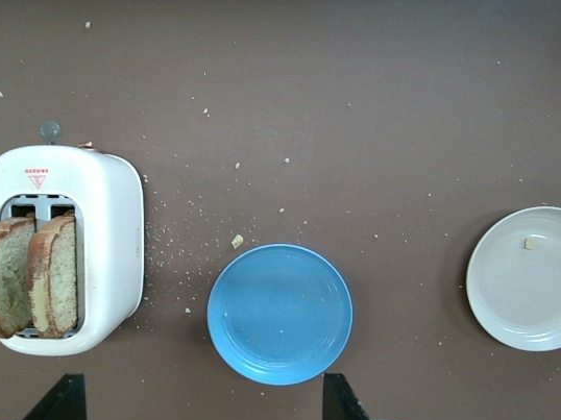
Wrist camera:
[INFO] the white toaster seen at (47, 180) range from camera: 15.9 in.
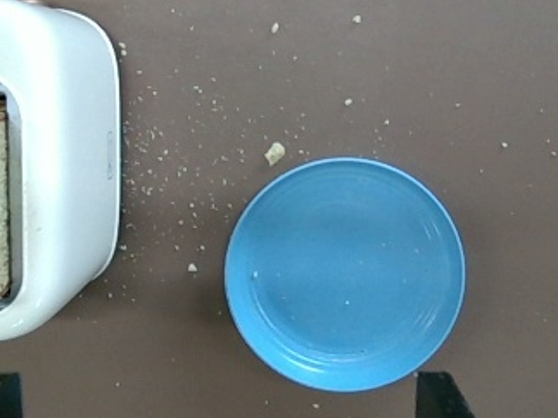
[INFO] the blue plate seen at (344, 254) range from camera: 22.3 in.
